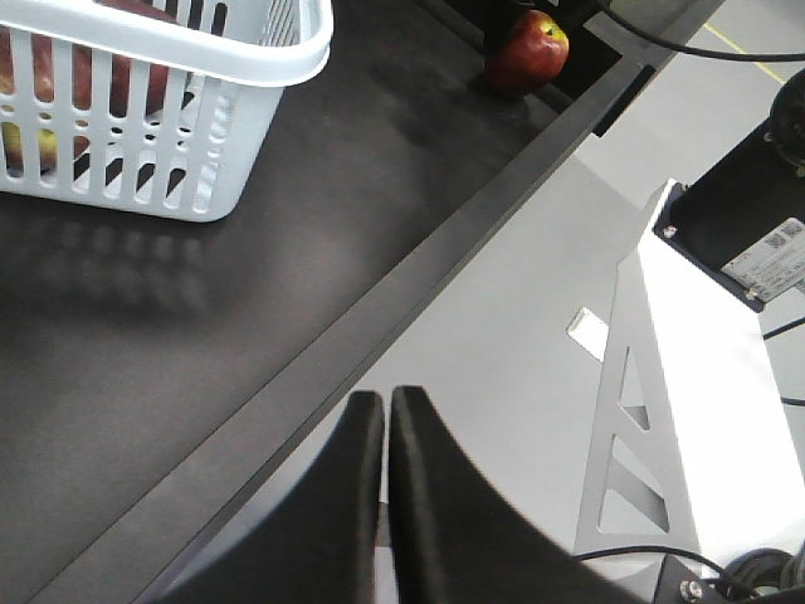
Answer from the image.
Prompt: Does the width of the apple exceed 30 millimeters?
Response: yes

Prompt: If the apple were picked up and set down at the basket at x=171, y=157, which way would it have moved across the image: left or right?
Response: left

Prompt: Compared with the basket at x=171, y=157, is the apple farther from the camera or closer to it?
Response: farther

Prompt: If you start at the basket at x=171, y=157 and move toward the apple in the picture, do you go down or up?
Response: up

